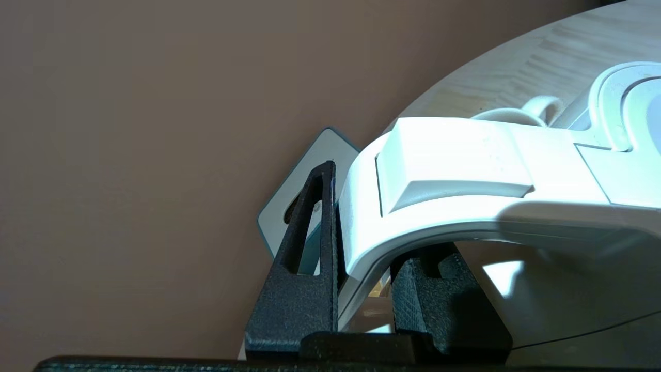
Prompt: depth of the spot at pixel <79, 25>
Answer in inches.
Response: 11.6 inches.

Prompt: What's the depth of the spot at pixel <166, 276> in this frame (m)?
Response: 0.454 metres.

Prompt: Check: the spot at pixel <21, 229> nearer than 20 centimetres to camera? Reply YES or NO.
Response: NO.

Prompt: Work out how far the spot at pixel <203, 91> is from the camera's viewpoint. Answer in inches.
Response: 14.4 inches.

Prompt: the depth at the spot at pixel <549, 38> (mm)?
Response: 416 millimetres.

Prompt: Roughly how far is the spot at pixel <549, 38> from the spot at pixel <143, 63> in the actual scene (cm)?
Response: 46.8 centimetres.

